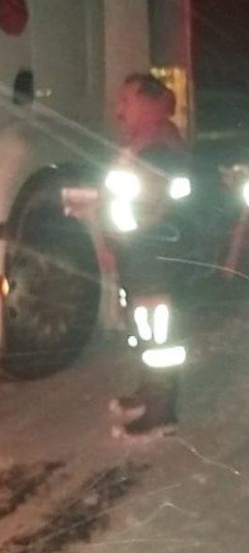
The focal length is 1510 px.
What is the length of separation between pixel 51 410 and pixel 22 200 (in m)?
1.00

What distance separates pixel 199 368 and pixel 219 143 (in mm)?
1235

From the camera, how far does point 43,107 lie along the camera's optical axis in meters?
7.46

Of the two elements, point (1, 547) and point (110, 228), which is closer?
point (1, 547)

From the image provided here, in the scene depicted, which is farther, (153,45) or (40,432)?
(153,45)

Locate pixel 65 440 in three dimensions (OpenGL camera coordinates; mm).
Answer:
(-261, -721, -6653)

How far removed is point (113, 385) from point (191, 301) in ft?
4.85

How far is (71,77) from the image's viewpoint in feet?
25.2

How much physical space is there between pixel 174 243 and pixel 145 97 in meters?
0.64

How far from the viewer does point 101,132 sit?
7.93m

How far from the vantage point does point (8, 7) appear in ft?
23.2

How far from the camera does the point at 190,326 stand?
28.3 feet

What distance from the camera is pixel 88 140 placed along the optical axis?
7.81 m

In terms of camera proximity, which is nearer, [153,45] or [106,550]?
[106,550]

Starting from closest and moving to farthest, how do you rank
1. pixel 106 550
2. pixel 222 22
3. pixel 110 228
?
pixel 106 550
pixel 110 228
pixel 222 22

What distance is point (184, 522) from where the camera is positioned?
18.2 ft

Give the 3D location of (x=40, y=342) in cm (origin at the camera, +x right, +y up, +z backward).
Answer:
(-42, -33, -744)

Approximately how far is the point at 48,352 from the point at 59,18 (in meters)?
1.67

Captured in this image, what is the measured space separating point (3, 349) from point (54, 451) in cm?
71

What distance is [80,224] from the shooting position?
7.75 m

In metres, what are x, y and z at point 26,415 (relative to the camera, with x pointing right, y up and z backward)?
(-0.46, -0.65, -7.11)

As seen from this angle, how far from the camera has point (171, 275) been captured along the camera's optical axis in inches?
255

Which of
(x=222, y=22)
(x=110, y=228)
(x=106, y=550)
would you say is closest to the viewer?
(x=106, y=550)
